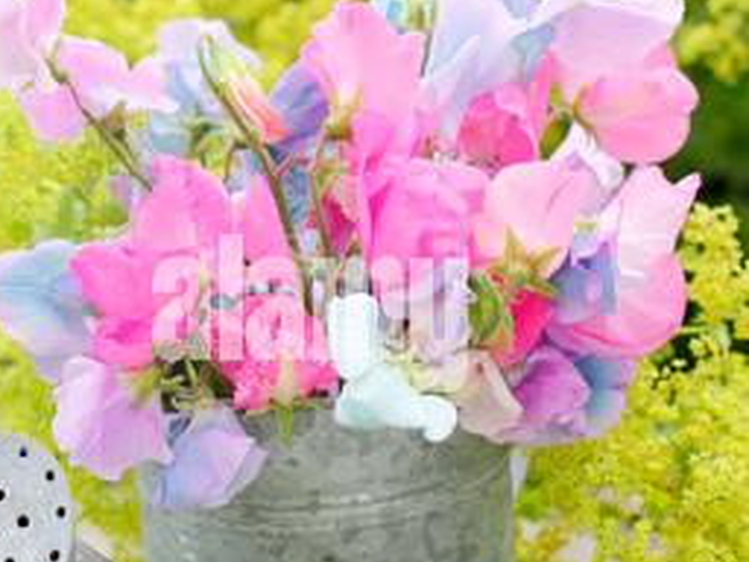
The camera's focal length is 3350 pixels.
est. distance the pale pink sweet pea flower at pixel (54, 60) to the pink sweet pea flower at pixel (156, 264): 8.3 centimetres
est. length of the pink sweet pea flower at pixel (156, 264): 6.4 centimetres
